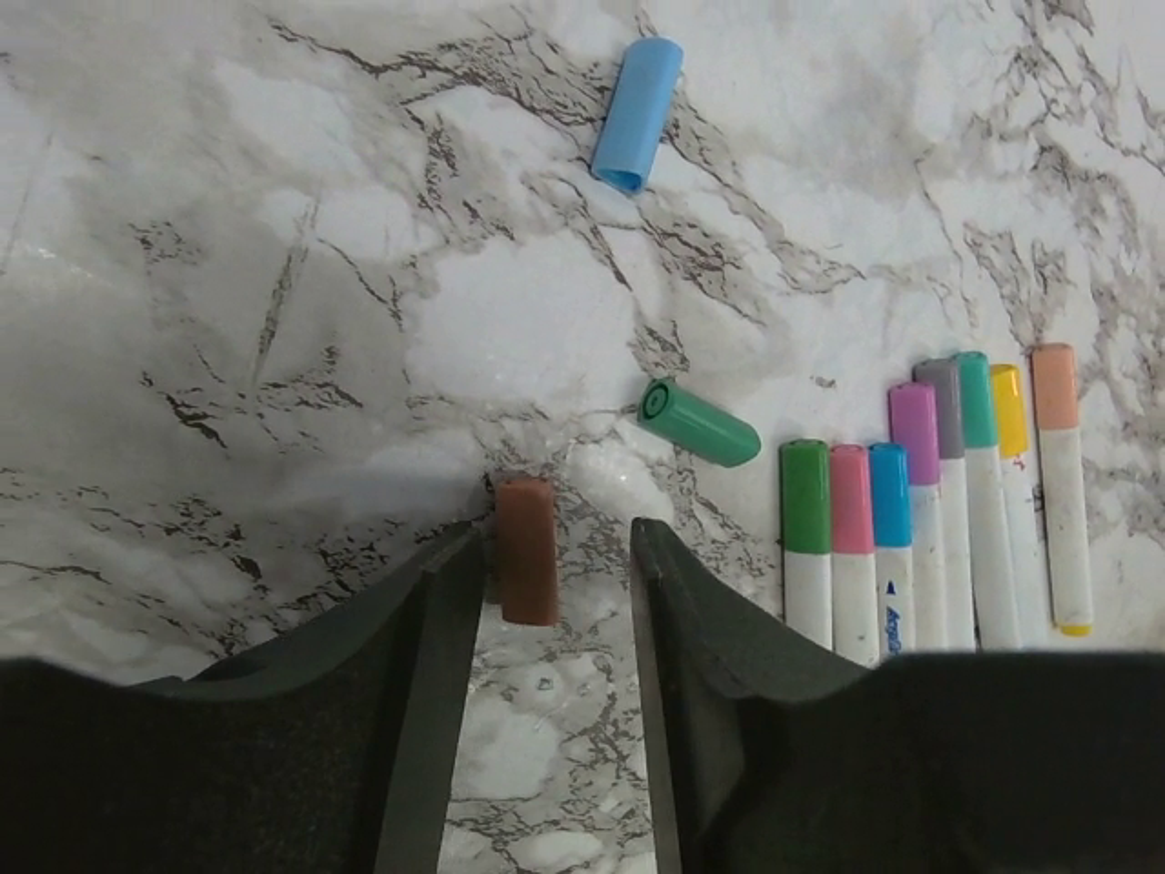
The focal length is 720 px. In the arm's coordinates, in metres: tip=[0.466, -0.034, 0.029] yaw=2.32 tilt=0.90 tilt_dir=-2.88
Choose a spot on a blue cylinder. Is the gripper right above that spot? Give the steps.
Blue cylinder: pixel (628, 141)
Going straight down, the gripper lands at: (553, 534)
Gap right in the image ≈ 0.018 m
Gap up in the image ≈ 0.082 m
Image right, in the arm's axes = (cos(yaw), sin(yaw)) = (cos(2.32), sin(2.32)) = (-0.681, 0.732)
Image up, in the arm's axes = (-sin(yaw), cos(yaw)) = (-0.732, -0.681)
Move = gap right * image right + gap up * image up = 0.018 * (-0.681, 0.732) + 0.082 * (-0.732, -0.681) = (-0.072, -0.043) m
Target = tip + move = (0.466, -0.034) + (-0.072, -0.043) = (0.394, -0.077) m
Length of the move = sqrt((-0.072)^2 + (-0.043)^2) = 0.084 m
Lined up (within 0.02 m)? 0.084 >= 0.02, so no
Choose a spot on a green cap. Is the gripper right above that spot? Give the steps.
Green cap: pixel (807, 527)
Going straight down, the gripper lands at: (553, 534)
Gap right in the image ≈ 0.080 m
Gap up in the image ≈ -0.008 m
Image right, in the arm's axes = (cos(yaw), sin(yaw)) = (cos(2.32), sin(2.32)) = (-0.681, 0.732)
Image up, in the arm's axes = (-sin(yaw), cos(yaw)) = (-0.732, -0.681)
Move = gap right * image right + gap up * image up = 0.080 * (-0.681, 0.732) + (-0.008) * (-0.732, -0.681) = (-0.049, 0.064) m
Target = tip + move = (0.466, -0.034) + (-0.049, 0.064) = (0.417, 0.030) m
Length of the move = sqrt((-0.049)^2 + 0.064^2) = 0.081 m
Lined up (within 0.02 m)? 0.081 >= 0.02, so no
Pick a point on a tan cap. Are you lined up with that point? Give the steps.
Tan cap: pixel (1053, 363)
Going straight down, the gripper lands at: (553, 534)
Gap right in the image ≈ 0.202 m
Gap up in the image ≈ 0.036 m
Image right, in the arm's axes = (cos(yaw), sin(yaw)) = (cos(2.32), sin(2.32)) = (-0.681, 0.732)
Image up, in the arm's axes = (-sin(yaw), cos(yaw)) = (-0.732, -0.681)
Move = gap right * image right + gap up * image up = 0.202 * (-0.681, 0.732) + 0.036 * (-0.732, -0.681) = (-0.164, 0.123) m
Target = tip + move = (0.466, -0.034) + (-0.164, 0.123) = (0.302, 0.089) m
Length of the move = sqrt((-0.164)^2 + 0.123^2) = 0.205 m
Lined up (within 0.02 m)? 0.205 >= 0.02, so no
